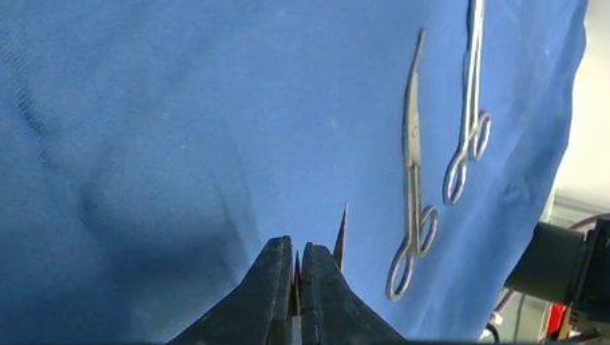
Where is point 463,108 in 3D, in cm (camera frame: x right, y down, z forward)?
(8.4, -3.4, 30.8)

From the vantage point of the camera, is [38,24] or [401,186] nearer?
[38,24]

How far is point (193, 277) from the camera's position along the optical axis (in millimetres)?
139

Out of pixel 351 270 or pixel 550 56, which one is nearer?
pixel 351 270

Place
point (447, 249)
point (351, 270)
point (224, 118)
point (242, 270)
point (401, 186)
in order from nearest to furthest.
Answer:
point (224, 118)
point (242, 270)
point (351, 270)
point (401, 186)
point (447, 249)

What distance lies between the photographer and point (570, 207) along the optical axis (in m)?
0.82

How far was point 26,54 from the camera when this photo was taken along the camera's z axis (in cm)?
8.9

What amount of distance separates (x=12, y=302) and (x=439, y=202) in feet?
0.81

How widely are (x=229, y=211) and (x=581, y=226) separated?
0.48 metres

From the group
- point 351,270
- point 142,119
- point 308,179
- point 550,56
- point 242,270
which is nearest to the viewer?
point 142,119

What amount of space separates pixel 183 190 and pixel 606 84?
2.232 ft

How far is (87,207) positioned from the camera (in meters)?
0.11

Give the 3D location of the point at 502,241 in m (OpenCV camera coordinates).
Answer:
(0.141, 0.050, 0.413)

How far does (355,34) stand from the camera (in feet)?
0.60

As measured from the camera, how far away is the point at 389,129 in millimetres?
225

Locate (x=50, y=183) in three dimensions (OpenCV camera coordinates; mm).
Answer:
(-43, 2, 98)

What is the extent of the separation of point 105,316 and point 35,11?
0.198 ft

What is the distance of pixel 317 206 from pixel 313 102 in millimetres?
35

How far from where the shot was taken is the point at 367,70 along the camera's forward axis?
19.5cm

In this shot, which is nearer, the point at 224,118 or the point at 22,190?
the point at 22,190

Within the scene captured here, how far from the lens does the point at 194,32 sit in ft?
0.39

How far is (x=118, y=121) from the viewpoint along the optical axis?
0.353 ft

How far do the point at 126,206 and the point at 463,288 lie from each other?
303mm
